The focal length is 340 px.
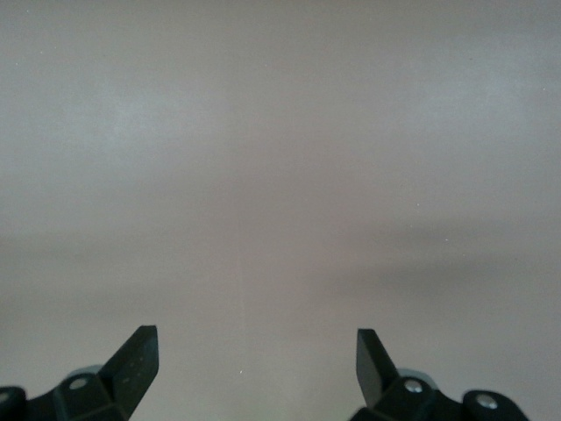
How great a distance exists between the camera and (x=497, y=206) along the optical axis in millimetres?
558

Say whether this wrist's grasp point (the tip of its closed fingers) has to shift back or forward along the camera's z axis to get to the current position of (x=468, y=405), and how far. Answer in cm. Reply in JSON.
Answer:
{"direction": "back", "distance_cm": 6.9}

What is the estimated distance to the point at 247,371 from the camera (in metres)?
0.60

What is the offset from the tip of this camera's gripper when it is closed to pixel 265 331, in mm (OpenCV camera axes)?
(-20, 149, 429)

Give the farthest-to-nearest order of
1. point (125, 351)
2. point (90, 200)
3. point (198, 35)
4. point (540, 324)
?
1. point (540, 324)
2. point (90, 200)
3. point (198, 35)
4. point (125, 351)

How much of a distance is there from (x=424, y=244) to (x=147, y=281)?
0.47 m

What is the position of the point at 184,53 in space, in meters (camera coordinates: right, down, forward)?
(-0.151, -0.243, 0.519)

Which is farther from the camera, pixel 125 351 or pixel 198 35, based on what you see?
pixel 198 35

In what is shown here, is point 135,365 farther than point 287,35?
No

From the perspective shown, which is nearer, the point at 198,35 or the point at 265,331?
the point at 198,35

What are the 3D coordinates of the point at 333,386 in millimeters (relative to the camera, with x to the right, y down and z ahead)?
(92, 316, 611)

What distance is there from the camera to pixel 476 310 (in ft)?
1.93

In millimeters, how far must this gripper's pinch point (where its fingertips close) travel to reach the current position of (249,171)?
406

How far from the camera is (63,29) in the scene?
512 mm

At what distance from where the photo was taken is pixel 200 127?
53.7 cm

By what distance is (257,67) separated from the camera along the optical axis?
0.52 metres

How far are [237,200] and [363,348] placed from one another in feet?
1.44

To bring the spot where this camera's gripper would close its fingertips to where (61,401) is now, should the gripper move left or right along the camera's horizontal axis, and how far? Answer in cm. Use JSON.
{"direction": "left", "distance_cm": 5.4}

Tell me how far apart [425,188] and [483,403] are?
19.73 inches

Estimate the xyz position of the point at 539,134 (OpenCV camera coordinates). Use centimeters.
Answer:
(41.3, -12.4, 54.0)

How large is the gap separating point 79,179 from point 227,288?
30.2 centimetres

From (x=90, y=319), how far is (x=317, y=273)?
0.40 metres

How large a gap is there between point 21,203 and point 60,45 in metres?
0.26

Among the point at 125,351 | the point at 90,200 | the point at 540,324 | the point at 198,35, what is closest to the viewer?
the point at 125,351

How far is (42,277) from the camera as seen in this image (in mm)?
575

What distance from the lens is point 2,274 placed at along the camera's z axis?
0.57 m

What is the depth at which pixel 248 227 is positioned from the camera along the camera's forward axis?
22.15 inches
